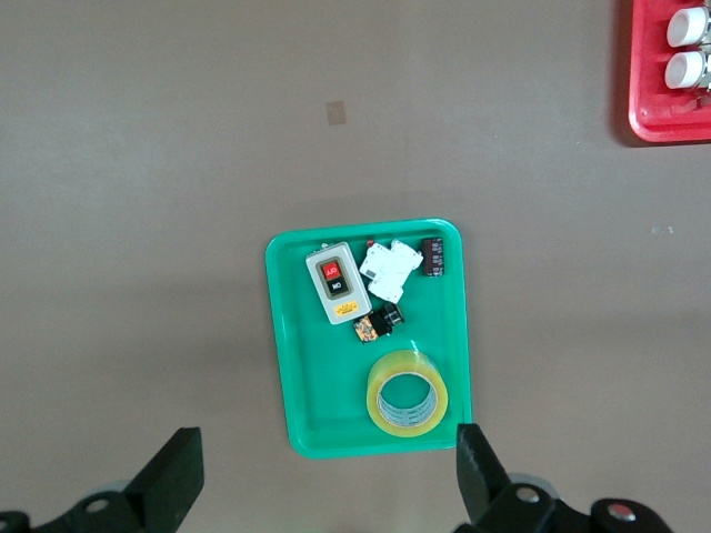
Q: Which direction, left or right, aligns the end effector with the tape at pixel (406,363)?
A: Right
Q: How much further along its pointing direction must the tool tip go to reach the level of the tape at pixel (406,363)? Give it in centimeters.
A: 41 cm
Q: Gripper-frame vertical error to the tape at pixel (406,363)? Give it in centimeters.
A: Down 10 cm
